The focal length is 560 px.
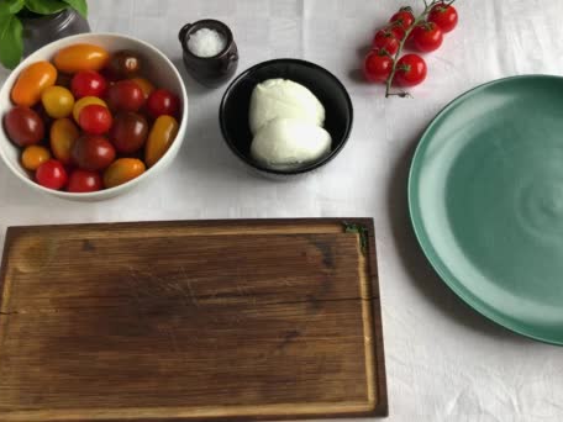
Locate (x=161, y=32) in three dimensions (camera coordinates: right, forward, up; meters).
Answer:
(-0.17, 0.82, 0.26)

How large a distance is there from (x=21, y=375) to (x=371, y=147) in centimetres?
50

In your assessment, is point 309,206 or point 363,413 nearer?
point 363,413

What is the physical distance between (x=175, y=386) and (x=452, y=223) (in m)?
0.38

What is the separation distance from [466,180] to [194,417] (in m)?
0.44

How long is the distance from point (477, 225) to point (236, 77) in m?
0.36

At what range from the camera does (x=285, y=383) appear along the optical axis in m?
0.62

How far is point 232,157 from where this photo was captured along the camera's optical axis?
2.46 ft

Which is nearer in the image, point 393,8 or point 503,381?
point 503,381

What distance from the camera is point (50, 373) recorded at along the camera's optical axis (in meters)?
0.63

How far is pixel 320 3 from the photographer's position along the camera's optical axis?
0.84m

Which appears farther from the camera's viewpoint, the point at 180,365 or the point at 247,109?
the point at 247,109

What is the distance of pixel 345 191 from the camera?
732 millimetres

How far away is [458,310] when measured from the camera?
0.67 metres

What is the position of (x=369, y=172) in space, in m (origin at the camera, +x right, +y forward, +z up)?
(0.12, 0.74, 0.05)

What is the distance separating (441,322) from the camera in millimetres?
670

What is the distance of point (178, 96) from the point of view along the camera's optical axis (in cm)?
71

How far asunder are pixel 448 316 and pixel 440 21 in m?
0.41

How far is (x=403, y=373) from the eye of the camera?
0.65 metres

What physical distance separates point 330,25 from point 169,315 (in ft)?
1.55

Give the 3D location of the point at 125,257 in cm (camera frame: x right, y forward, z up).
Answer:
(-18, 67, -5)
